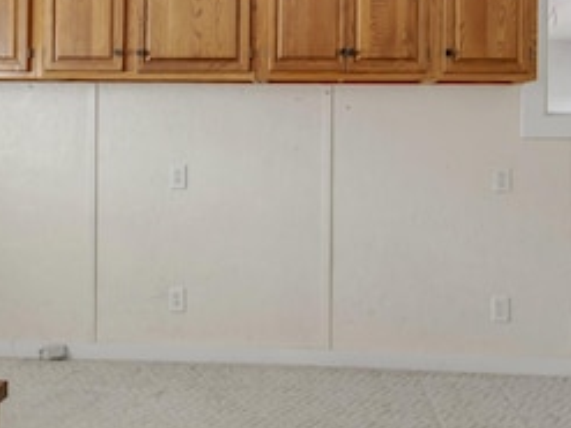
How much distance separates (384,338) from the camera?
11.8 feet

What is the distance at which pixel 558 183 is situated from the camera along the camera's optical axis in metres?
3.46

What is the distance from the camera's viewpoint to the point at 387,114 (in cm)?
347

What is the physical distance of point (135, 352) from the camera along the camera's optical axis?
368 cm

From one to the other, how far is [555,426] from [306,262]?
53.1 inches

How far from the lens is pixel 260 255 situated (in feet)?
11.8

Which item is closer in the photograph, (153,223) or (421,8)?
(421,8)

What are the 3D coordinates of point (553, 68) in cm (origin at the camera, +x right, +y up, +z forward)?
(140, 77, 348)

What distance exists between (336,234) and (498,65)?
1173 millimetres

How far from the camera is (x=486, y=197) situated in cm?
349

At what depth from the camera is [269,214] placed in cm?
358

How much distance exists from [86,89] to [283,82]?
1.09 meters

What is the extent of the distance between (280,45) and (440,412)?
5.89 ft

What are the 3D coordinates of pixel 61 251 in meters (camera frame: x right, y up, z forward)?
(-1.20, -0.18, 3.66)

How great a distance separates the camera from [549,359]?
356 cm

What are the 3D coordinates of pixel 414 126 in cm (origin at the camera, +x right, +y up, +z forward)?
(67, 46, 347)

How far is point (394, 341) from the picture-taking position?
3.61m

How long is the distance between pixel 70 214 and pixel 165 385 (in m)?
1.03

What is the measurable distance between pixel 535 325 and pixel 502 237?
0.47 m
